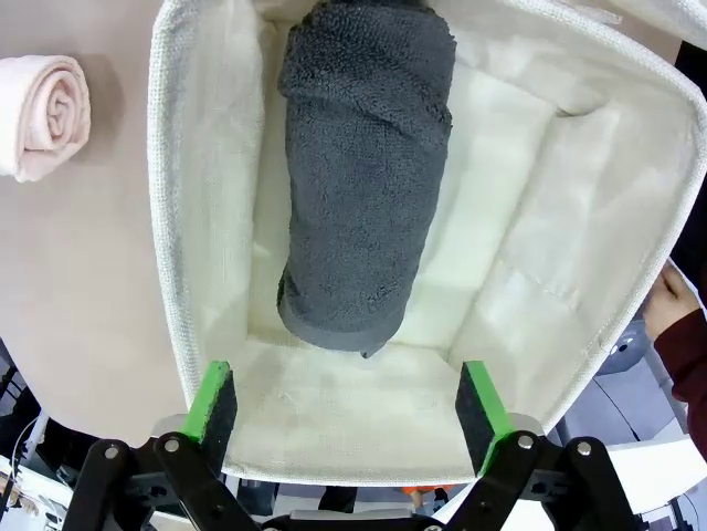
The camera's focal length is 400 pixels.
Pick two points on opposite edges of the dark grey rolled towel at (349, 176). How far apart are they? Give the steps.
Real size ≈ 7.1 cm
Edge pixels: (290, 173), (440, 181)
Size in the image = √((440 - 290)² + (181 - 173)²) = 150 px
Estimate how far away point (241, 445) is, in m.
0.253
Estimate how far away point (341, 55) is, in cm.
14.1
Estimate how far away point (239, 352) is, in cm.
29.3
